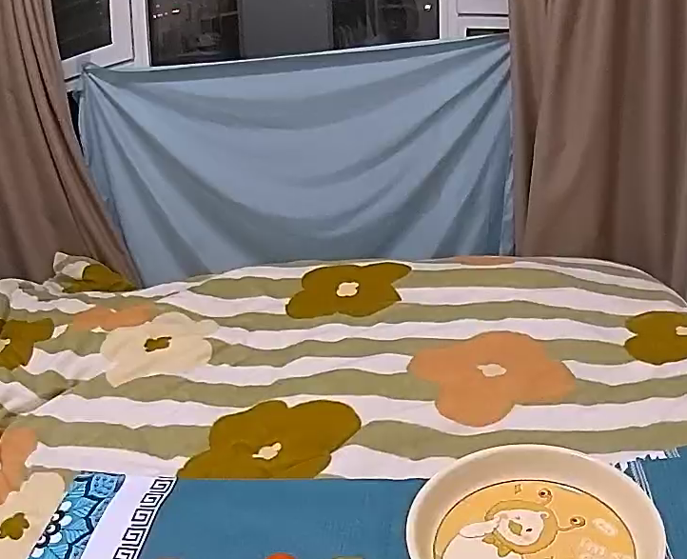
Q: How far does the spot at pixel column 598, row 340 lie from the point of view of this shot (centimeters)? Just the number.
A: 104.9
Q: For this photo, is the spot at pixel column 472, row 246 or the spot at pixel column 661, row 351 closer to the camera?
A: spot at pixel column 661, row 351
Q: How much is the distance from the spot at pixel column 661, row 351 to the spot at pixel column 598, row 340 (centimeters)? Just the number.
A: 12.7
Q: i need the depth for the spot at pixel column 23, row 529
Give it in centimeters. Just the number.
A: 77.4
Q: Let me know the depth of the spot at pixel column 388, row 426. Give it in centimeters. Just the number.
A: 88.3
Q: Camera-wise, the spot at pixel column 446, row 304 or the spot at pixel column 608, row 490, which is closer?
A: spot at pixel column 608, row 490
